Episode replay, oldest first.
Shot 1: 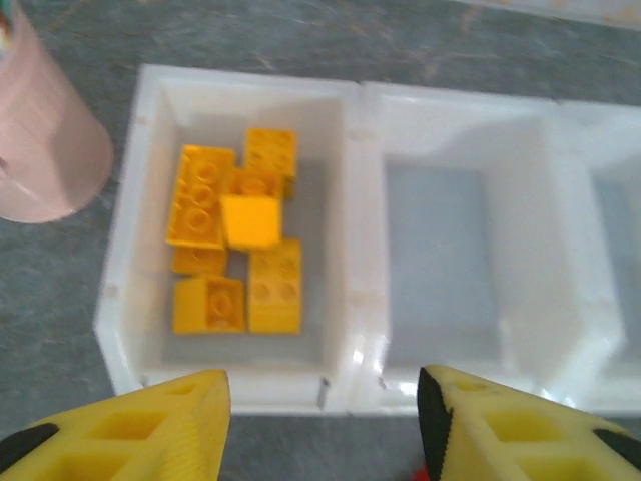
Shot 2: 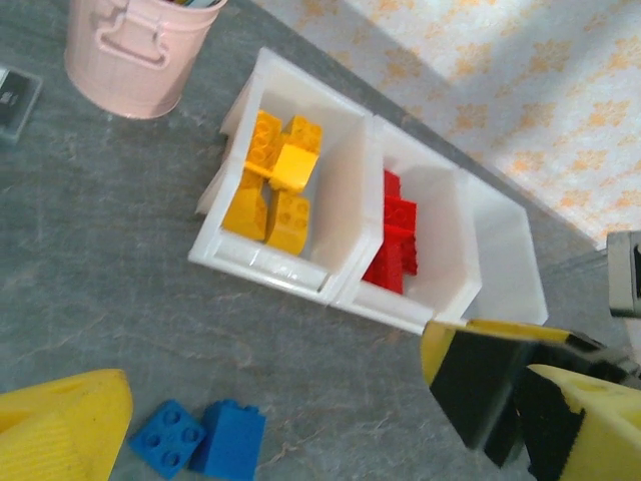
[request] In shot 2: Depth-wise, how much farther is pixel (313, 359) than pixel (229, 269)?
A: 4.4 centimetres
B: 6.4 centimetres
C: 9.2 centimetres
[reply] A
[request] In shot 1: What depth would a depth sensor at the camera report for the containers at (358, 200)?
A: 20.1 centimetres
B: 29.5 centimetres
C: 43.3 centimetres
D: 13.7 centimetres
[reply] A
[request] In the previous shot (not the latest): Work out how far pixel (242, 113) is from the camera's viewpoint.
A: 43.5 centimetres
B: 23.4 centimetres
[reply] B
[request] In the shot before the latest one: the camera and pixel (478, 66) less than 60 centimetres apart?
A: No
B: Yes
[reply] B
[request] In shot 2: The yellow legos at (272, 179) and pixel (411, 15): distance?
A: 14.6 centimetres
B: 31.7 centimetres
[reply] B
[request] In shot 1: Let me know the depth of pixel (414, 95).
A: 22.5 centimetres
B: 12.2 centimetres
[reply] A
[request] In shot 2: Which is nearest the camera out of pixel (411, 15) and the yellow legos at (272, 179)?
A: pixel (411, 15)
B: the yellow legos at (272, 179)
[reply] B
